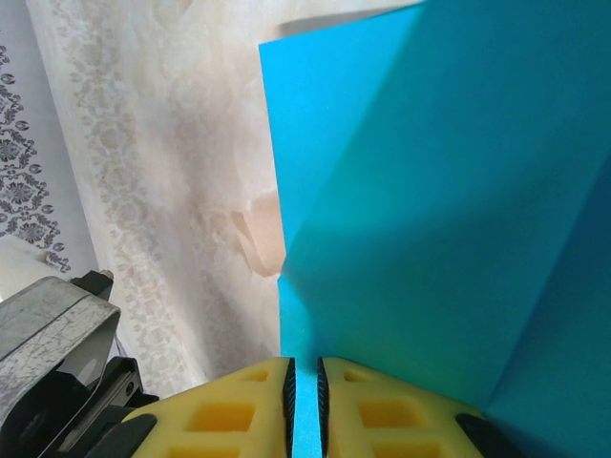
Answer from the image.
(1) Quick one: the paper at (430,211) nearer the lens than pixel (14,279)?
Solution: yes
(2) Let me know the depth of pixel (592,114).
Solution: 4.3 cm
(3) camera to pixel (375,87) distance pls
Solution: 6.4 cm
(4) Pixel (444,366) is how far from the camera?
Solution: 6.7 cm
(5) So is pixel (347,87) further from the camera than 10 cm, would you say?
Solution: no
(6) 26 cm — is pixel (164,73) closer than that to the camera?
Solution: yes
